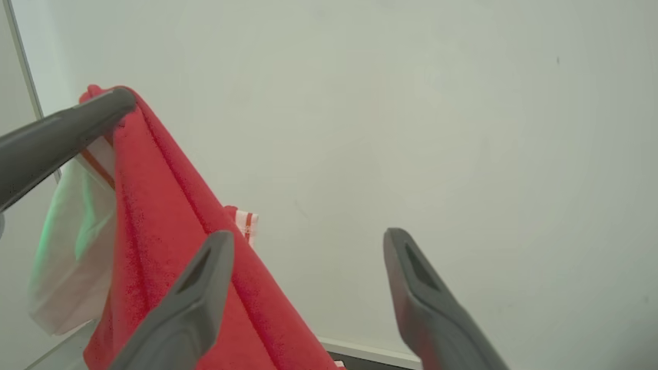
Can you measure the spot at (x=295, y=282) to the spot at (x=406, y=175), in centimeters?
31.7 centimeters

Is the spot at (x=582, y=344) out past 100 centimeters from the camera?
no

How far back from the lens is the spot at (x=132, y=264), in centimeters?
14.8 centimeters

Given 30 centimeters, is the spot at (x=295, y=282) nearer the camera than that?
no

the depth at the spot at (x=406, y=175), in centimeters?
60.4 centimeters

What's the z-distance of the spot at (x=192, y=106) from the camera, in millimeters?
730 millimeters

